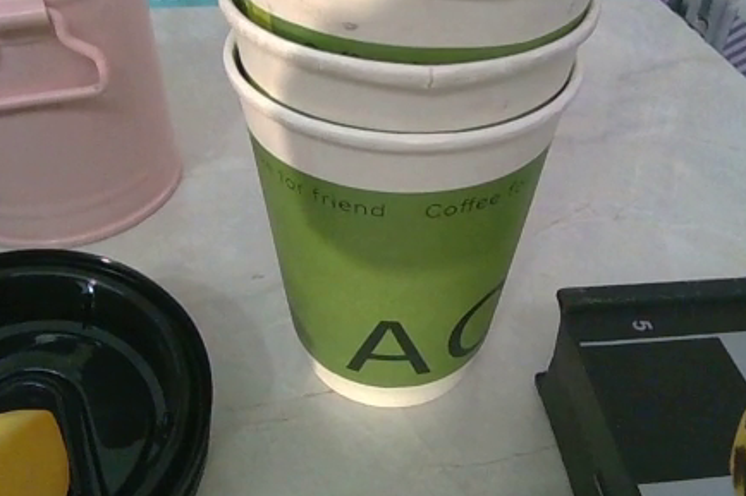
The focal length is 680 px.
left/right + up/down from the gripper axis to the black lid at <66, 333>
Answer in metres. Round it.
left by 0.10 / down by 0.05
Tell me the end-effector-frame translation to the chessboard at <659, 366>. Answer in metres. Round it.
right by 0.07 / down by 0.05 / forward by 0.07
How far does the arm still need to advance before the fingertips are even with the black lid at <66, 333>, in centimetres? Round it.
9
